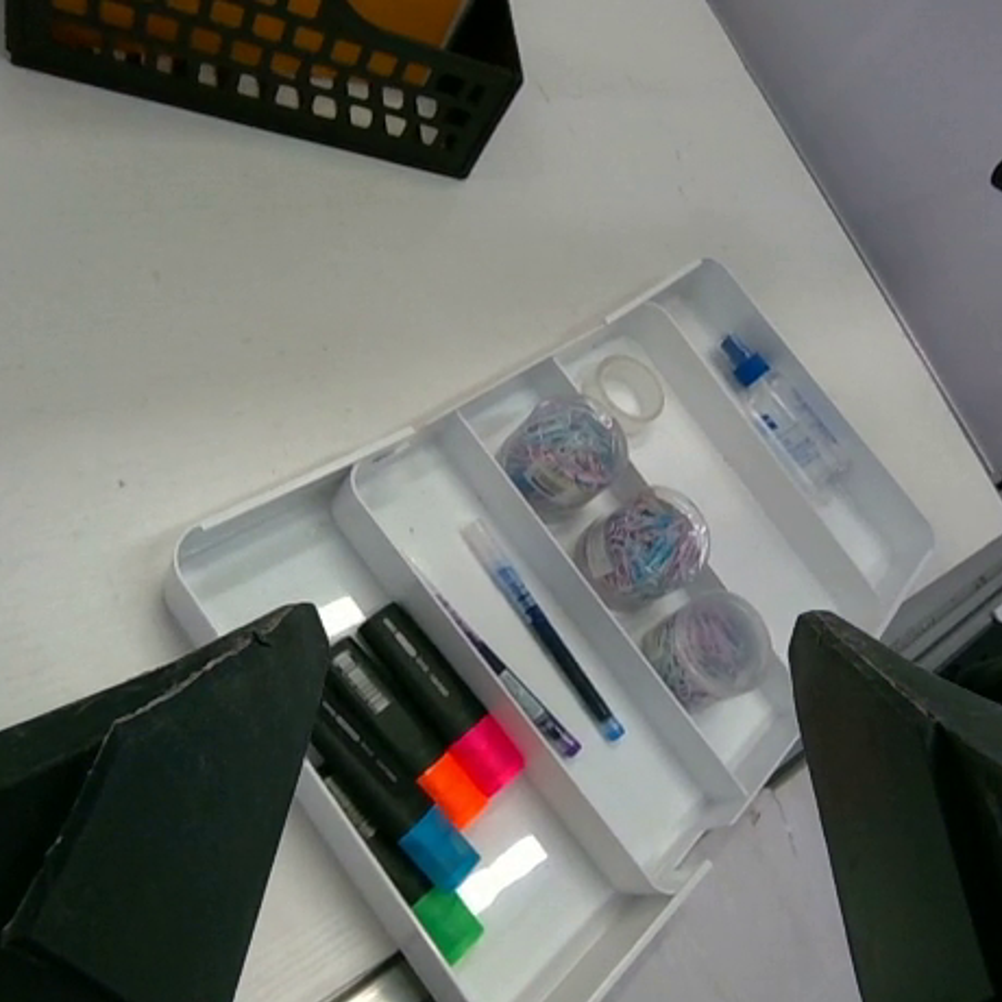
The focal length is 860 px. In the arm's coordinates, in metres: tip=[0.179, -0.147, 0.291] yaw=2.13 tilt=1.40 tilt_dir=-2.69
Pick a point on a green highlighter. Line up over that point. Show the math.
Green highlighter: pixel (438, 909)
Spot straight below the gripper: (239, 827)
Gap right in the image ≈ 0.087 m
Gap up in the image ≈ -0.029 m
Image right, in the arm's axes = (cos(yaw), sin(yaw)) = (cos(2.13), sin(2.13)) = (-0.531, 0.848)
Image up, in the arm's axes = (-sin(yaw), cos(yaw)) = (-0.848, -0.531)
Move = gap right * image right + gap up * image up = 0.087 * (-0.531, 0.848) + (-0.029) * (-0.848, -0.531) = (-0.022, 0.089) m
Goal = tip + move = (0.179, -0.147) + (-0.022, 0.089) = (0.157, -0.058) m
Length of the move = sqrt((-0.022)^2 + 0.089^2) = 0.092 m
Already lined up (within 0.02 m)? 0.092 >= 0.02, so no
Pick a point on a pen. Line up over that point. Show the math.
Pen: pixel (482, 543)
Spot straight below the gripper: (239, 827)
Gap right in the image ≈ 0.098 m
Gap up in the image ≈ 0.156 m
Image right, in the arm's axes = (cos(yaw), sin(yaw)) = (cos(2.13), sin(2.13)) = (-0.531, 0.848)
Image up, in the arm's axes = (-sin(yaw), cos(yaw)) = (-0.848, -0.531)
Move = gap right * image right + gap up * image up = 0.098 * (-0.531, 0.848) + 0.156 * (-0.848, -0.531) = (-0.184, 0.000) m
Goal = tip + move = (0.179, -0.147) + (-0.184, 0.000) = (-0.005, -0.147) m
Length of the move = sqrt((-0.184)^2 + 0.000^2) = 0.184 m
Already lined up (within 0.02 m)? 0.184 >= 0.02, so no
